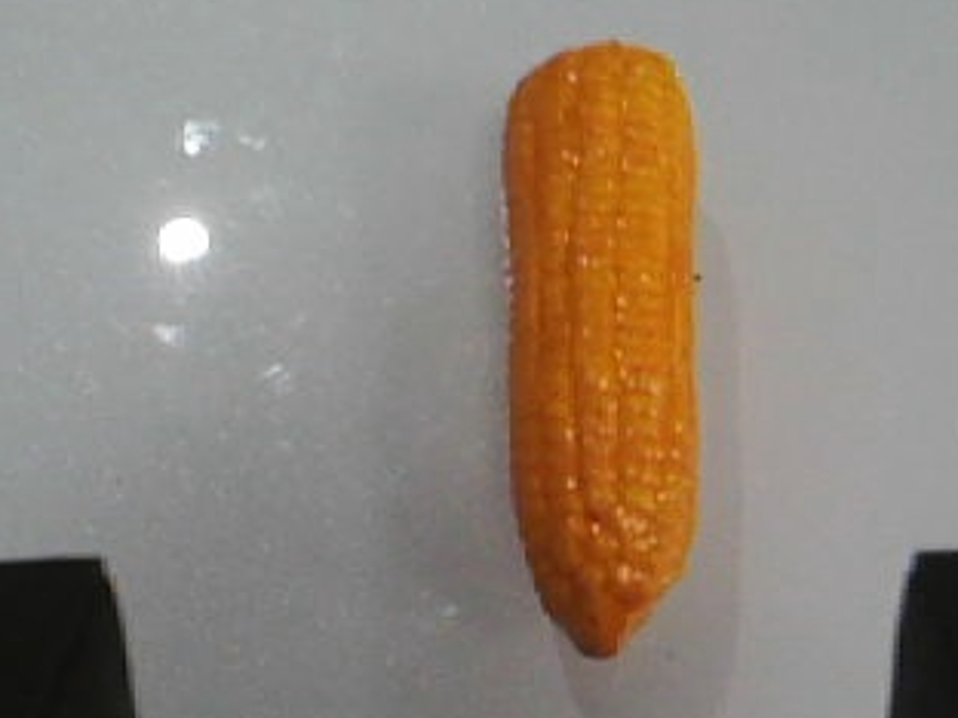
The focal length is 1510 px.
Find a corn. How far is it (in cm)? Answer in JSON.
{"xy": [603, 332], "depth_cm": 31.2}
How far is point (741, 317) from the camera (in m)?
0.358
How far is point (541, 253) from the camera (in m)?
0.323
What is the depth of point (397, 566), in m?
0.332
